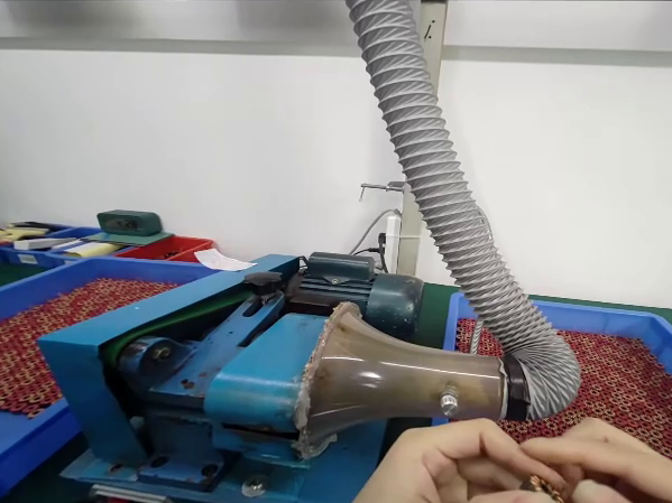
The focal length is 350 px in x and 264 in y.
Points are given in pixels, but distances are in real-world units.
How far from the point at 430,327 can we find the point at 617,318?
34.4cm

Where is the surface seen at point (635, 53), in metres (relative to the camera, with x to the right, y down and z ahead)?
(0.524, -0.464, 0.507)

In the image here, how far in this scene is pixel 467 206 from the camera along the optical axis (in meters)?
0.368

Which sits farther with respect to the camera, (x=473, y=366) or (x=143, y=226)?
(x=143, y=226)

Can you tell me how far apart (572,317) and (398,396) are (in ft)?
1.581

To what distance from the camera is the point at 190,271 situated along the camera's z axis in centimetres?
86.1

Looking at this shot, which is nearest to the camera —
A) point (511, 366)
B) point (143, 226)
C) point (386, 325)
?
point (511, 366)

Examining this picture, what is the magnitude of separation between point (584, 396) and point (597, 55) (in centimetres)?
74.6

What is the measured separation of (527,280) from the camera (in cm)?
75.4

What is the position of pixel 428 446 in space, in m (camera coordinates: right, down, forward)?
(0.042, 0.115, 0.156)

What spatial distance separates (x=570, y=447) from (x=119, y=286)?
92.4 centimetres

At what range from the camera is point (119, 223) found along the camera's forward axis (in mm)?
1099

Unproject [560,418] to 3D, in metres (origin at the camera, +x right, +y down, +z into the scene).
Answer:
(0.289, 0.286, 0.415)

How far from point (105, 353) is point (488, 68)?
76.4 centimetres

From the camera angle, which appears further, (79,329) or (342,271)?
(342,271)

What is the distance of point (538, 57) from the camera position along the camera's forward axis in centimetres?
55.6

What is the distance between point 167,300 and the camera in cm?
39.3

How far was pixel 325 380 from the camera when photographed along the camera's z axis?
0.305 meters

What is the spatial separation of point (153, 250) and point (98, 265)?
139 millimetres

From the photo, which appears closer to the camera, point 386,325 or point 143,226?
point 386,325

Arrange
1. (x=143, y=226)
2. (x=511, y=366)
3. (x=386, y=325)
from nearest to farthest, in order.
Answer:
(x=511, y=366), (x=386, y=325), (x=143, y=226)

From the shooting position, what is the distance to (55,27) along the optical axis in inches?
32.98

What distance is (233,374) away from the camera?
0.310 metres
